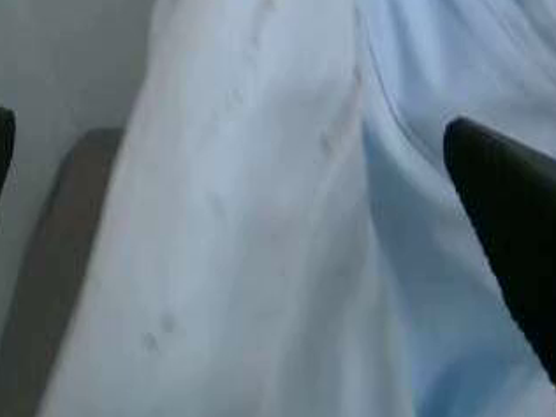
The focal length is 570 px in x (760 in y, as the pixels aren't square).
[request] i need the depth for the spot at pixel [60, 292]
Measure in inches. Digits only.
[reply] 26.3
[request] Give me the direct distance from the spot at pixel [48, 335] to the spot at pixel [0, 358]. Measure in inches. Digits only.
[reply] 2.3
[request] In the actual world, the spot at pixel [18, 285] is how far from the spot at pixel [48, 280]? Measure in inches. Digits only.
[reply] 1.6
[request] Guess how far the spot at pixel [18, 285] is from the lens. Measure in inches. Digits only.
[reply] 26.8
